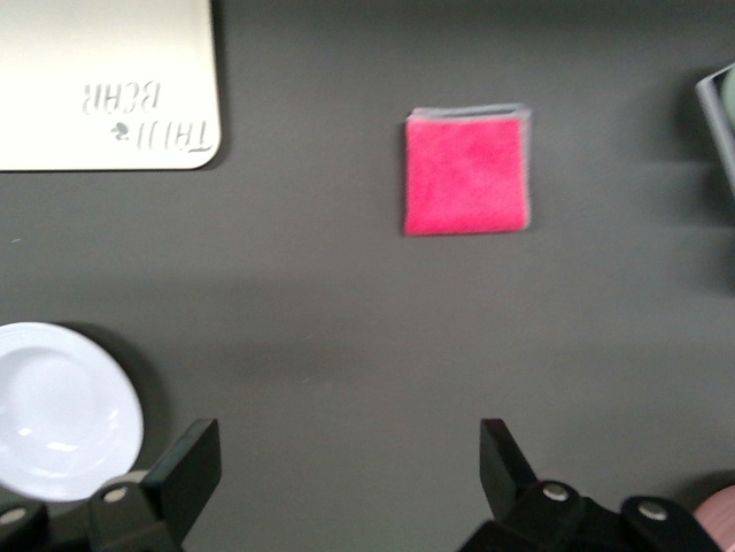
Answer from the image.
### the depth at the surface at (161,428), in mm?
532 millimetres

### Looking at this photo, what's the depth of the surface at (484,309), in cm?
48.1 centimetres

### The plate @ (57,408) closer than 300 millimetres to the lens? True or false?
false

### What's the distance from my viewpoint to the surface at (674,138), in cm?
43.4 centimetres

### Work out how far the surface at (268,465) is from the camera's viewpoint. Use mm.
535 millimetres

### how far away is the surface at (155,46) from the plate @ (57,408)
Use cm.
42.7 centimetres

